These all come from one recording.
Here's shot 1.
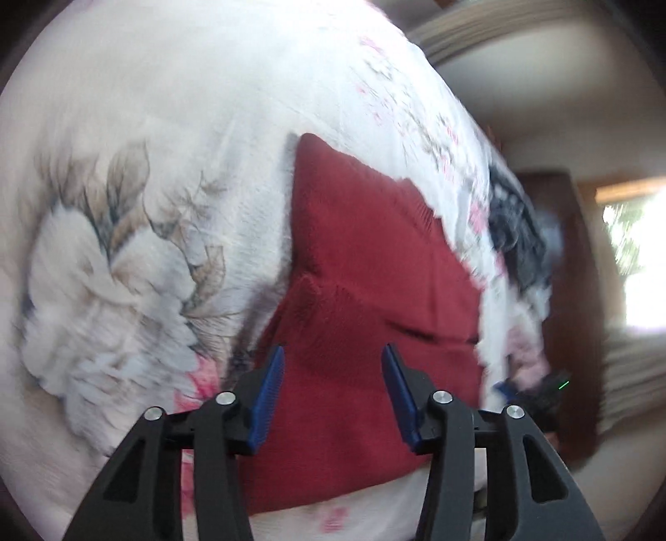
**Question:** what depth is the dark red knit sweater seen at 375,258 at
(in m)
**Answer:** 0.244

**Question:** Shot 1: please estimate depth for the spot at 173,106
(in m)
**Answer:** 0.132

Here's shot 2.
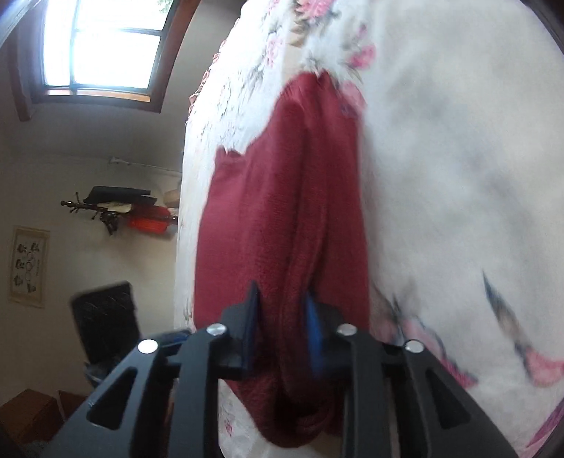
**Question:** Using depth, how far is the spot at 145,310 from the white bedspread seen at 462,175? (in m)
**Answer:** 2.452

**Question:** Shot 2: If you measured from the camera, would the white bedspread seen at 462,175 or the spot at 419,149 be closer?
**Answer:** white bedspread seen at 462,175

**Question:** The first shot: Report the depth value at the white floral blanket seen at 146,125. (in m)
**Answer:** 0.116

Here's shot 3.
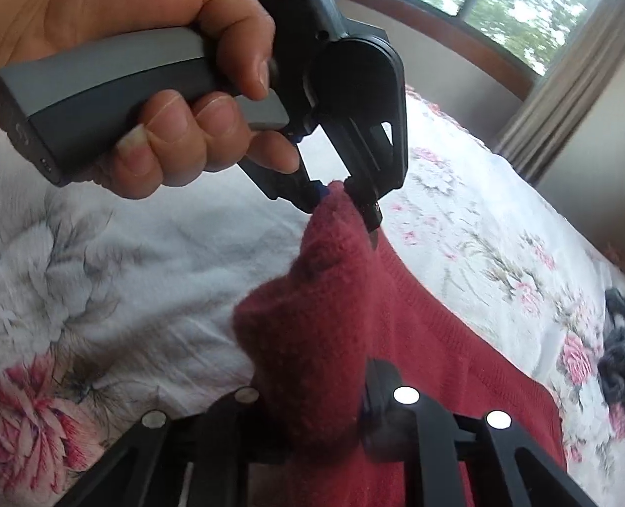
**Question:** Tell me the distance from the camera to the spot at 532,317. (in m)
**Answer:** 0.397

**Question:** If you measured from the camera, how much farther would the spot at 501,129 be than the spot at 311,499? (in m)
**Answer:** 1.072

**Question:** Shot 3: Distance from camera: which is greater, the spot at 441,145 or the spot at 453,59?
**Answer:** spot at 453,59

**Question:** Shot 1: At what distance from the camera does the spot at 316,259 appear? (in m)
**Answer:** 0.190

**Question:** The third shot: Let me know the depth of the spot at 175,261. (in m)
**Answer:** 0.222

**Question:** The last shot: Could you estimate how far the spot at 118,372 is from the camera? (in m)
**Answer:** 0.148

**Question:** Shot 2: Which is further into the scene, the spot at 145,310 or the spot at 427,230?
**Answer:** spot at 145,310

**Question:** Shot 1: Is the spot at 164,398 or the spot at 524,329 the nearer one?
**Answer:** spot at 164,398

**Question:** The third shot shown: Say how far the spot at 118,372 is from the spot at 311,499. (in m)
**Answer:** 0.134

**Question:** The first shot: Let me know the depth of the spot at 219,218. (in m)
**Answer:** 0.153

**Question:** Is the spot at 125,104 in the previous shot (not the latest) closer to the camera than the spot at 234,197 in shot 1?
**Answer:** No.

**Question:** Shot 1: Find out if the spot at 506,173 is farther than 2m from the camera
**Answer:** No.

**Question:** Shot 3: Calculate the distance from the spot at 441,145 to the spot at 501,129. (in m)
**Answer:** 0.753

